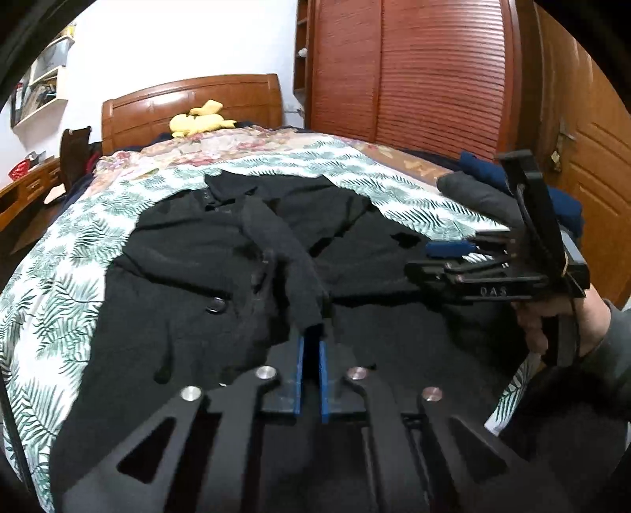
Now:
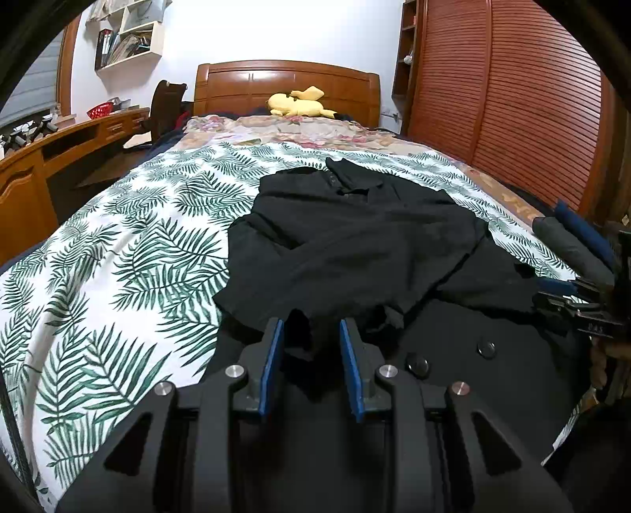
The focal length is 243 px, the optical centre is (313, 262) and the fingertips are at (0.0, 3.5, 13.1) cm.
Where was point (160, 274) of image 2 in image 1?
[61, 326]
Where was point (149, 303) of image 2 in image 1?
[54, 352]
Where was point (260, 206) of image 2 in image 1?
[126, 246]
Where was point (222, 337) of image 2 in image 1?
[93, 371]
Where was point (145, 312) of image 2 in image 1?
[52, 360]
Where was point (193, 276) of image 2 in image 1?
[81, 322]
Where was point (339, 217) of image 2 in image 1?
[197, 236]
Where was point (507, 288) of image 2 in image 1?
[371, 268]
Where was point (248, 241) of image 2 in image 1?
[111, 283]
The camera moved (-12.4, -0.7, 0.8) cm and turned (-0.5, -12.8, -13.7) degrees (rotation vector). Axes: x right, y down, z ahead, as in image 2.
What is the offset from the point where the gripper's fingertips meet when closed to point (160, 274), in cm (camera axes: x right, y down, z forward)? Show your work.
In image 1: (61, 326)
Lens distortion: too large to triangulate
Estimated depth ≈ 24.2 cm
Right of the camera ≈ -17.8 cm
Down from the camera ≈ 1.3 cm
From the fingertips = (right, down, depth) - fingertips = (-17.8, 1.3, 24.2) - (0.0, 3.5, 13.1) = (-17.8, -2.2, 11.1) cm
Between the fingers? no
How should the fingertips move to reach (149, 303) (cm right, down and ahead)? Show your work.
In image 1: (54, 352)
Lens distortion: too large to triangulate
Estimated depth ≈ 20.4 cm
Right of the camera ≈ -16.8 cm
Down from the camera ≈ 4.2 cm
From the fingertips = (right, down, depth) - fingertips = (-16.8, 4.2, 20.4) - (0.0, 3.5, 13.1) = (-16.8, 0.7, 7.3) cm
Between the fingers? no
